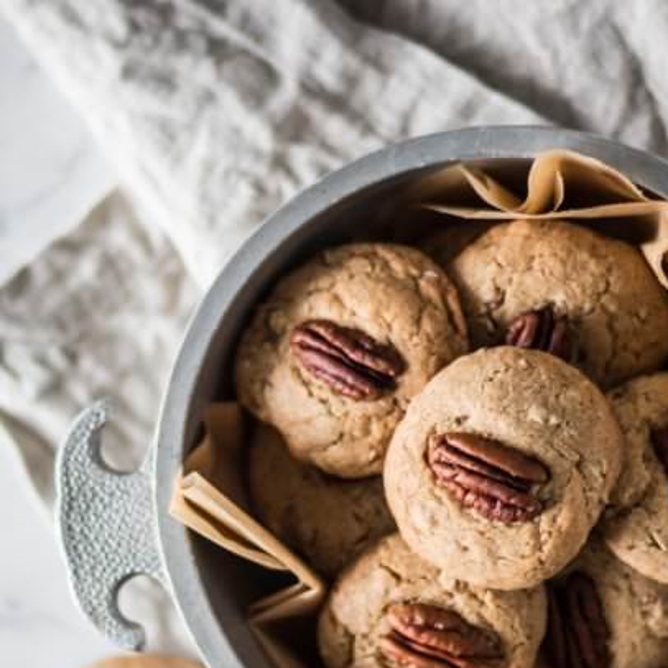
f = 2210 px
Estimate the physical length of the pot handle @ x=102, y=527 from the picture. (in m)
0.06 m end to end.

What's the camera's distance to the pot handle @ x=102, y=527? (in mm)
Estimated at 546 mm.

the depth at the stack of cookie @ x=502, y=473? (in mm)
The stack of cookie @ x=502, y=473 sits about 515 mm away.

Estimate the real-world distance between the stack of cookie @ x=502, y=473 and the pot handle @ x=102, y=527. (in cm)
Just about 10 cm.

